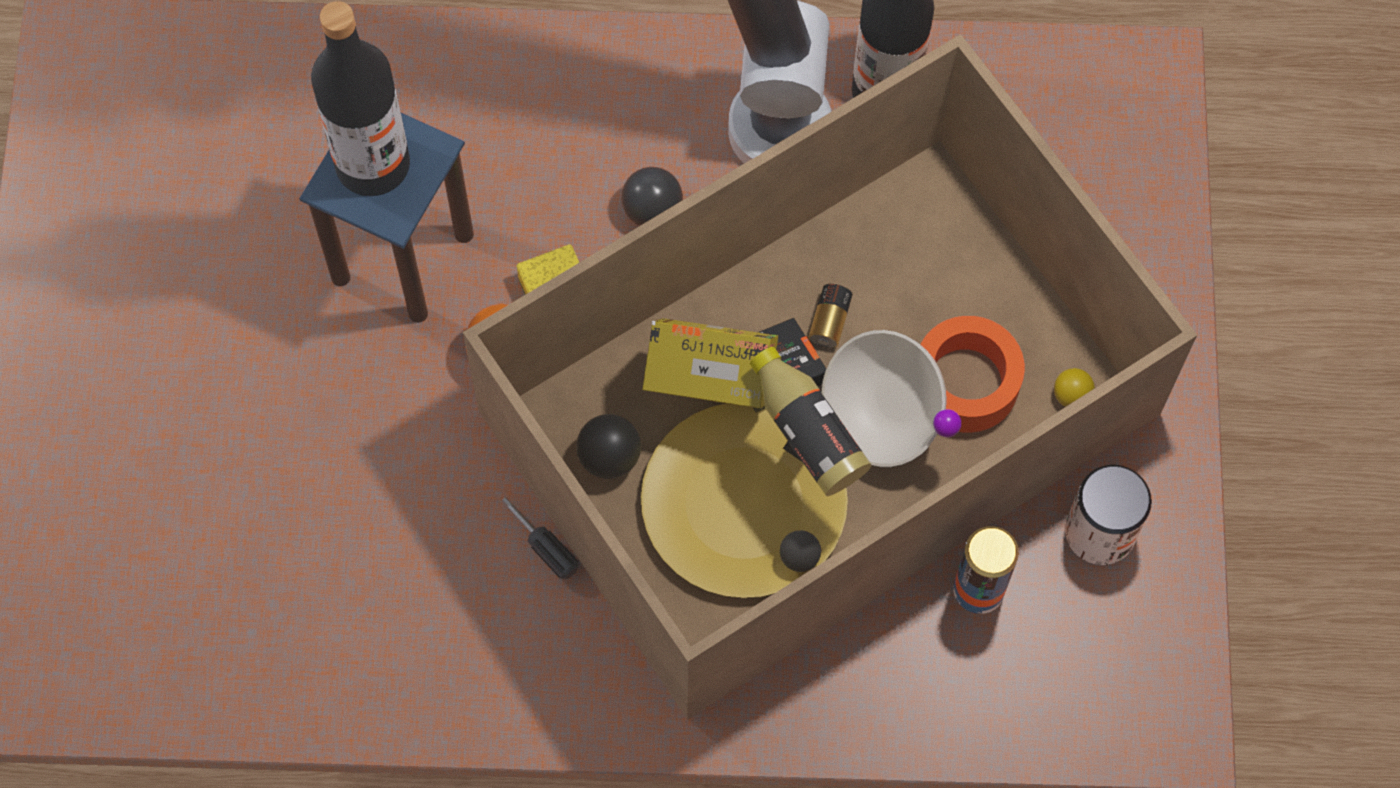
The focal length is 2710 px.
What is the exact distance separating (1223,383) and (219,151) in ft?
4.867

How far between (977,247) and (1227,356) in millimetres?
929

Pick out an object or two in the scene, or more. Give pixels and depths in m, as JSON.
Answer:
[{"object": "bottle", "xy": [809, 424], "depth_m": 2.676}, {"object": "battery", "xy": [830, 315], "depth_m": 2.871}]

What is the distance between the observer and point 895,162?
9.697 ft

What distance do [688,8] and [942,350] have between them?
4.013ft

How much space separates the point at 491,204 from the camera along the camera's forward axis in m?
2.955

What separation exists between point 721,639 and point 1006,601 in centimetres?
38.4

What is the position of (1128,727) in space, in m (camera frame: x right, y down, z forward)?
(0.434, 0.338, 2.749)

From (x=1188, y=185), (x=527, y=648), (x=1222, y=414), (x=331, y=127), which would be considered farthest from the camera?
(x=1222, y=414)

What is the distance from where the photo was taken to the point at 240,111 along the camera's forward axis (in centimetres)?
299.4

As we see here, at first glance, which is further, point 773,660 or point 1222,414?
point 1222,414

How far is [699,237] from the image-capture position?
2.797 metres

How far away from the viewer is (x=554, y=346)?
2811 mm

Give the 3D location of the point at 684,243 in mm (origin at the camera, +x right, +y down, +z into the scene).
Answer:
(-16, -154, 2786)

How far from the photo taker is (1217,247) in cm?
381.2

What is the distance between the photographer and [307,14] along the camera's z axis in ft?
9.968

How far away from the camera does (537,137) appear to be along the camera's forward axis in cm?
298.5

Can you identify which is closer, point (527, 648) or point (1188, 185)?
point (527, 648)
